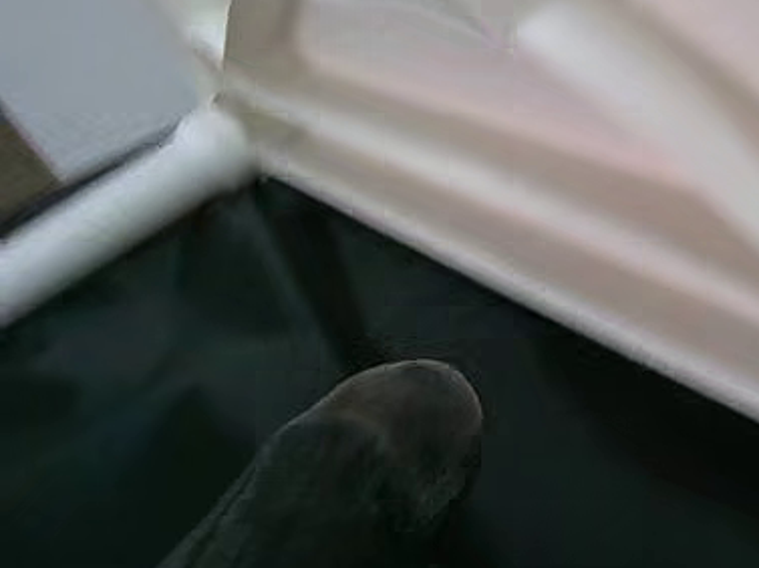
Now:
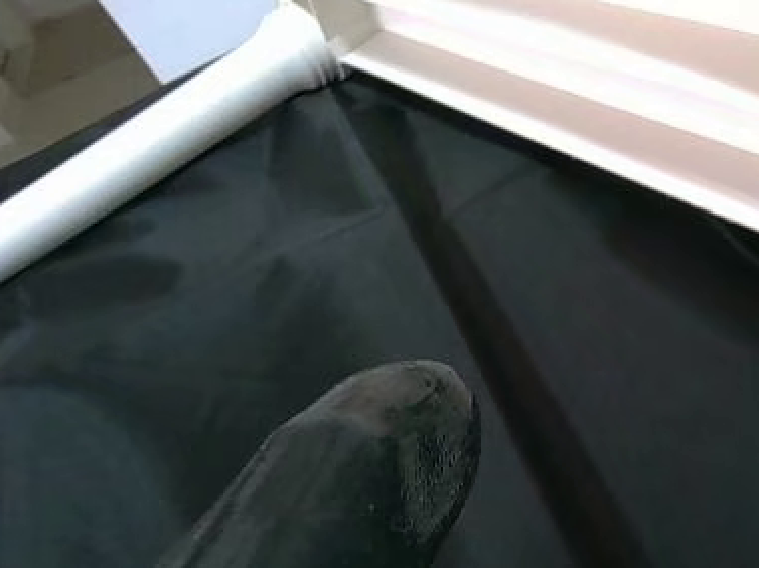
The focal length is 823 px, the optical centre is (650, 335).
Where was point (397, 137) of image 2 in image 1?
[319, 247]
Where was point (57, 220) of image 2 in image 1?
out of view
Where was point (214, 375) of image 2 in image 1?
[113, 520]
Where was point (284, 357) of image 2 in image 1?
[193, 499]
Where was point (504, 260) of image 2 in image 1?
hidden
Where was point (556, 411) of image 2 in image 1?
[489, 564]
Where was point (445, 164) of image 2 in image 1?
[371, 278]
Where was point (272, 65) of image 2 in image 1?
[187, 171]
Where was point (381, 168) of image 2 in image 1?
[302, 282]
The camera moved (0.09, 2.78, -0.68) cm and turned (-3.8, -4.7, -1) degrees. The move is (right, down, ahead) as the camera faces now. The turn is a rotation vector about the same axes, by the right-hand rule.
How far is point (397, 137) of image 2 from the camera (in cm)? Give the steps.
Match in image 1: (319, 247)
Lens distortion: small
With the camera's turn undone = (319, 247) rotated by (3.8, 4.7, 1) degrees = (394, 190)
Disparity in y = 190 − 137 = 53 px
Pixels from centre = 190 − 335 = -145 px
Depth = (focal length × move down − pixels from centre × move ahead) / disparity = (823 × 2.78 − (-145) × (-0.68)) / 53 = (2287.94 − 98.6) / 53 = 2189.34 / 53 = 41.3 cm
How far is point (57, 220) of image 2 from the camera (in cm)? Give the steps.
Match in image 1: out of view, so can't triangulate
Depth by eye ≈ 39.8 cm
